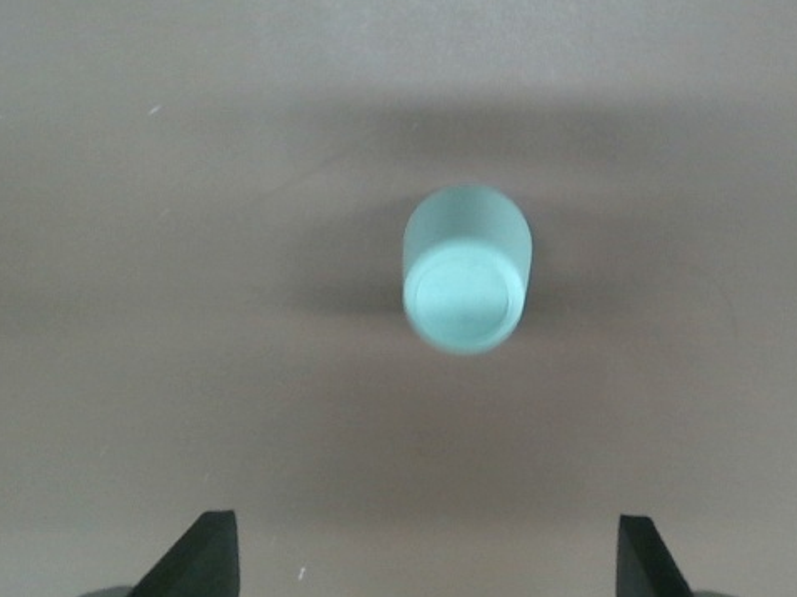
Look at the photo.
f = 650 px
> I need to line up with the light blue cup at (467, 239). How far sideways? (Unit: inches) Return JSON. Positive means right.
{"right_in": 0.3}
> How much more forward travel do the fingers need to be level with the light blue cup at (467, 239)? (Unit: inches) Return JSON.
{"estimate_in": 6.0}
